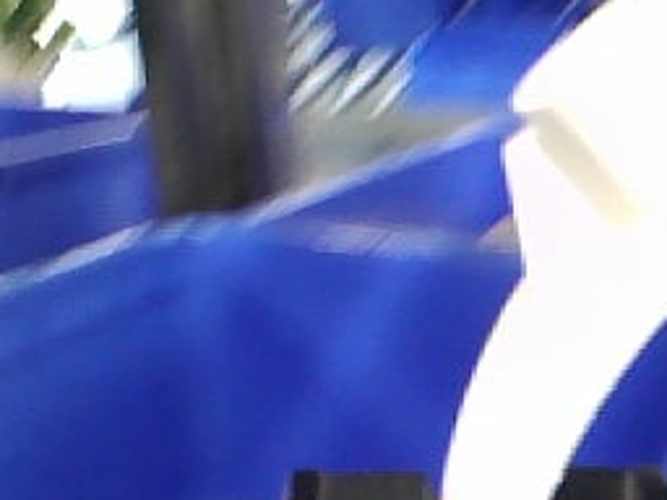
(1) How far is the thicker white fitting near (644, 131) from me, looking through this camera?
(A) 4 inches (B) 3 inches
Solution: (A) 4 inches
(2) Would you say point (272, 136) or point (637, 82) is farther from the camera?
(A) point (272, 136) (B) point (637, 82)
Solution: (A) point (272, 136)
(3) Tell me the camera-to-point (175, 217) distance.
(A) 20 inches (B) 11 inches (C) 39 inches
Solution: (C) 39 inches
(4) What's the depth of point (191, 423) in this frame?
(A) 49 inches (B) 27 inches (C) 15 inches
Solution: (B) 27 inches
